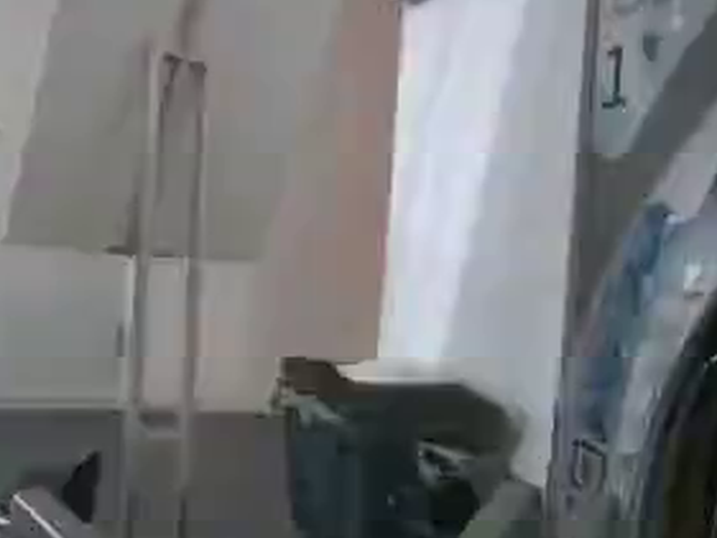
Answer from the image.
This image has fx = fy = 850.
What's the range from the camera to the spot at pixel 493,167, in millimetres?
1803 millimetres
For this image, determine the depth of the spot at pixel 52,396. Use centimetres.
269 centimetres
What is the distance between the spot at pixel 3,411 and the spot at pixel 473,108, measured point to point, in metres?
1.81 metres
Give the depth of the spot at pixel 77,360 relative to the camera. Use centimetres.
272 centimetres
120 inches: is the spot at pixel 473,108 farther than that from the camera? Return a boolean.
False
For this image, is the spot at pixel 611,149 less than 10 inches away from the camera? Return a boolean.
False
